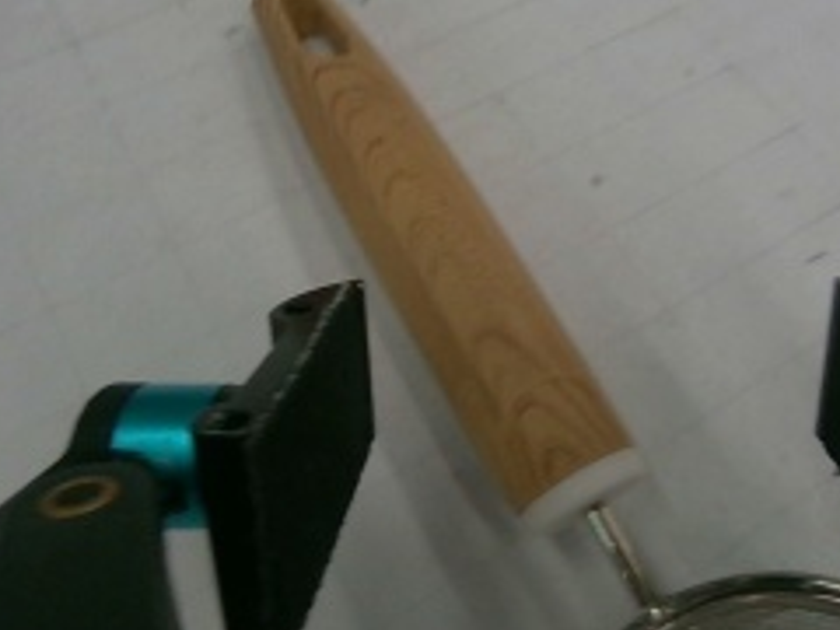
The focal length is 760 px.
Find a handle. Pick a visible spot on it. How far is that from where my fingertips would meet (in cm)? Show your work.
Where the fingertips would meet: pixel (577, 348), depth ≈ 11.2 cm
Handle: pixel (442, 260), depth ≈ 11.8 cm
Forward = object depth - fingertip depth = 11.8 - 11.2 = 0.6 cm
Right of the fingertips ≈ -2.0 cm
Down from the fingertips ≈ -1.3 cm
Distance = √(forward² + right² + down²) = √(0.6² + (-2.0)² + (-1.3)²) = 2.5 cm
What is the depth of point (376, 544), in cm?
12.0
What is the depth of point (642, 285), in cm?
14.0
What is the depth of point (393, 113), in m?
0.13
